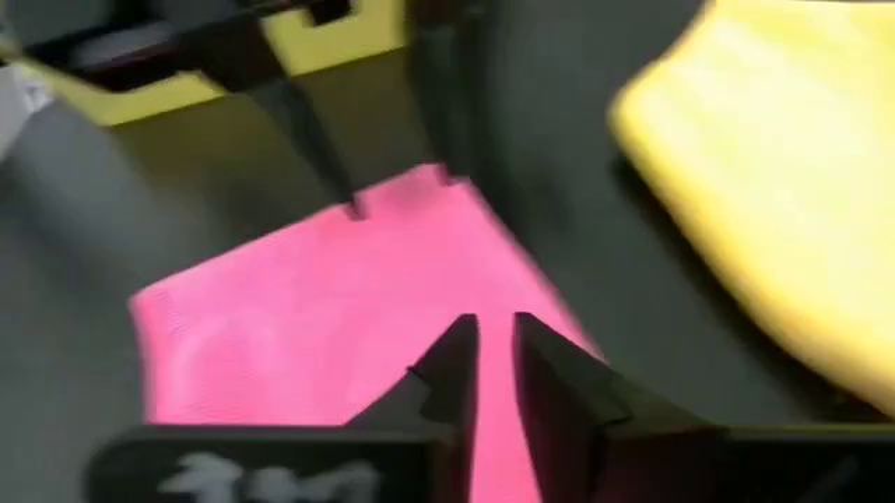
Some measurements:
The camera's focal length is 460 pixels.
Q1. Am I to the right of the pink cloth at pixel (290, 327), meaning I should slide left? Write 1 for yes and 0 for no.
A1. 1

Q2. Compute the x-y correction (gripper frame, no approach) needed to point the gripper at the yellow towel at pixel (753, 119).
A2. 108 mm to the right; 43 mm up

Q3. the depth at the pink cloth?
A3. 189 mm

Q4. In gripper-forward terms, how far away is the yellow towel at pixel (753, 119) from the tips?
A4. 88 mm

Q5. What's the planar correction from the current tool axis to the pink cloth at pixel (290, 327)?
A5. 77 mm to the left; 39 mm down

